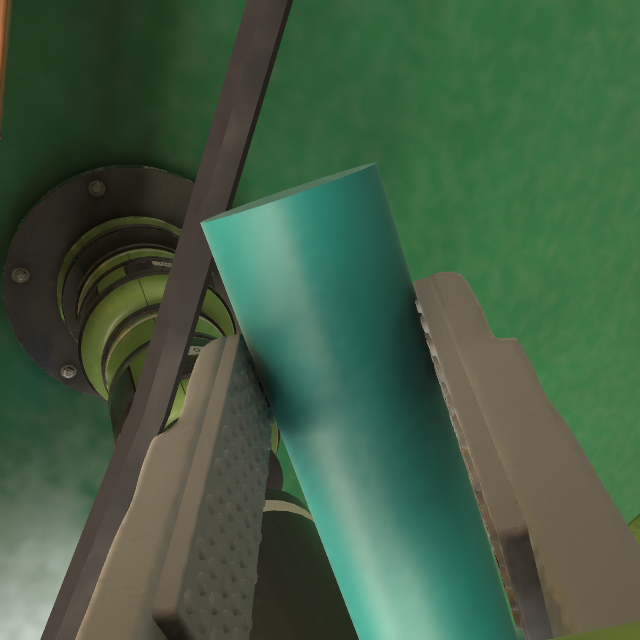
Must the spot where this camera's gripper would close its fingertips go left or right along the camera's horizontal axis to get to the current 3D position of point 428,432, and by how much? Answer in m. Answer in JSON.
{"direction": "right", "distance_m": 0.019}

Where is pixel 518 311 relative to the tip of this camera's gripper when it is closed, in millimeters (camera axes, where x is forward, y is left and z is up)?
(1302, -481, 21)

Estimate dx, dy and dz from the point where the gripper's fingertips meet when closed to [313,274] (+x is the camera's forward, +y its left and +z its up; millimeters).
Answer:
(-33, 6, 9)

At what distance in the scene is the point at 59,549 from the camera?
1.187 meters

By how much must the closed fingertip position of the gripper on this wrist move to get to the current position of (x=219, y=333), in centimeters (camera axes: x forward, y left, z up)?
(57.2, 12.6, -1.6)

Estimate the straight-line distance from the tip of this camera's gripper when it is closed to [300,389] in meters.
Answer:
0.029

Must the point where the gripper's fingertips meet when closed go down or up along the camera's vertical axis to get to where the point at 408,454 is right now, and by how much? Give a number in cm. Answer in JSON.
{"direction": "down", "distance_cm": 2.8}

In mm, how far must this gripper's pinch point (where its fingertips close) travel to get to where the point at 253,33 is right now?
164

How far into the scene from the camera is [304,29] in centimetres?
103.9

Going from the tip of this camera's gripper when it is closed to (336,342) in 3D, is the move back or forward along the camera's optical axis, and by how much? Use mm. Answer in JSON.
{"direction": "back", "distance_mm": 29}

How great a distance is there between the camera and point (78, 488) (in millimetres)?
1160

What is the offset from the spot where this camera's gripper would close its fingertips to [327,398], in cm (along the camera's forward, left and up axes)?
(-2.6, 0.3, -1.5)

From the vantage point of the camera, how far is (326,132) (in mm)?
1116

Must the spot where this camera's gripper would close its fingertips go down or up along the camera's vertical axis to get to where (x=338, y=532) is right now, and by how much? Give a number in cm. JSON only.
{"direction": "down", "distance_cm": 4.7}

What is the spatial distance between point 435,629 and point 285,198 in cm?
10.2

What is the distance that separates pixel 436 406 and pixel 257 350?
0.041 meters

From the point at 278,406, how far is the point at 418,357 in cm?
3.2

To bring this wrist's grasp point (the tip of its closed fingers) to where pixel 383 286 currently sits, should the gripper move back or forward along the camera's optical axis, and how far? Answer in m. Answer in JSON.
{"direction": "back", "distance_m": 0.027}

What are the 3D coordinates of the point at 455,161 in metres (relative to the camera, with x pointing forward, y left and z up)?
(1.243, -0.284, 0.332)

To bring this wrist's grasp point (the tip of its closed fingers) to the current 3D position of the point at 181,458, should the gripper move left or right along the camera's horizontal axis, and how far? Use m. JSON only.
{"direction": "left", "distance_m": 0.027}
